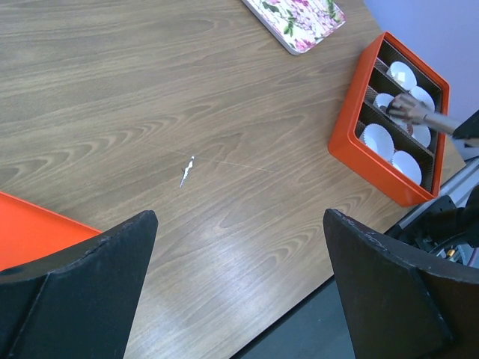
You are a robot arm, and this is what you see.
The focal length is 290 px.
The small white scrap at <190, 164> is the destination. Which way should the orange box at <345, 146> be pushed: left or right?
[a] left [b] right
a
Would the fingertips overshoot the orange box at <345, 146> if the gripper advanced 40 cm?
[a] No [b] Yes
b
